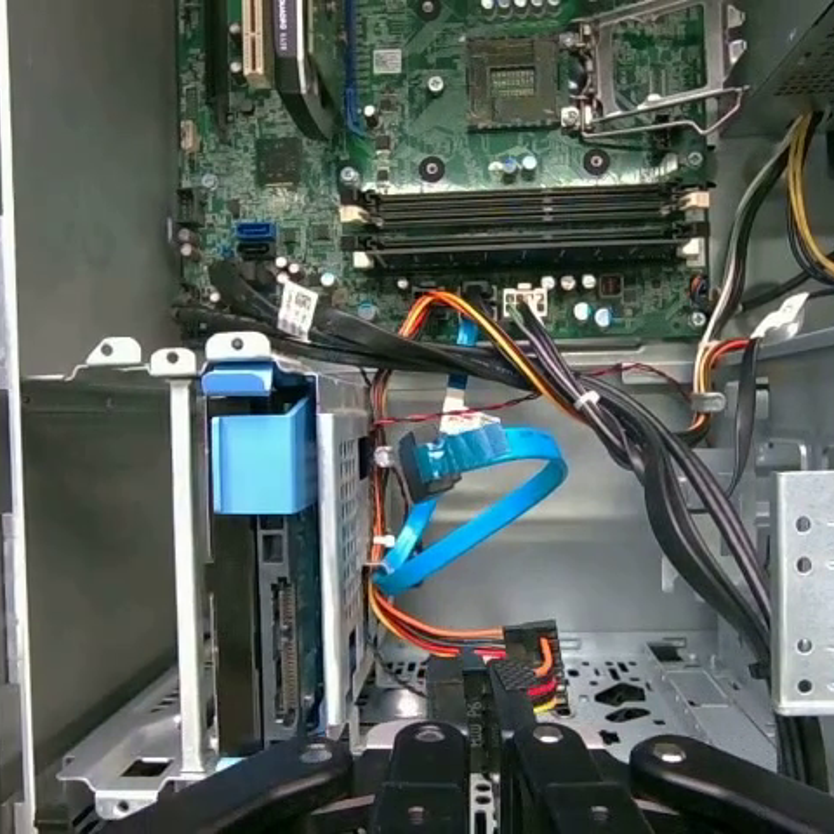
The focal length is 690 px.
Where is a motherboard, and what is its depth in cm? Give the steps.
Position in the image: (384, 152)
Edge pixels: (182, 162), (710, 173)
Apparent span = √((710 − 182)² + (173 − 162)²) = 528 px
True span ≈ 24.3 cm
Depth = focal length × true span ÷ apparent span = 690 × 24.3 ÷ 528 = 31.8 cm
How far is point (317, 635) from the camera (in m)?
0.200
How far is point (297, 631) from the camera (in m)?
0.190
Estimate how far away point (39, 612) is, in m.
0.213
